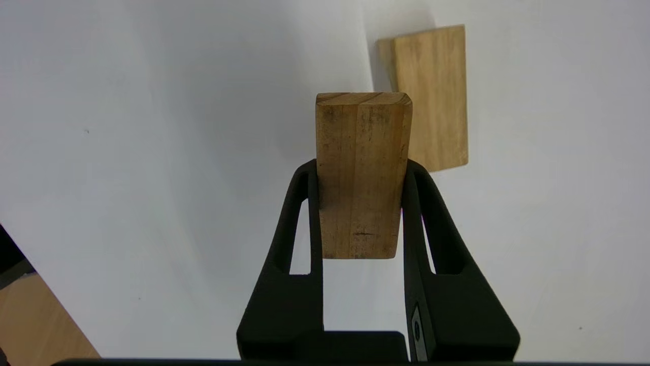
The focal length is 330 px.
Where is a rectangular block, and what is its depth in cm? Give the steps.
Pixel: (366, 221)
Edges: (318, 175), (403, 175)
Apparent span = 403 - 318 = 85 px
Actual span ≈ 3.2 cm
Distance from the camera = focal length * actual span / apparent span = 330 * 3.2 / 85 = 12.4 cm
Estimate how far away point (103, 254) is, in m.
0.20
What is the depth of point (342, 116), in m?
0.11
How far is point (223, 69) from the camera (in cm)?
17.7
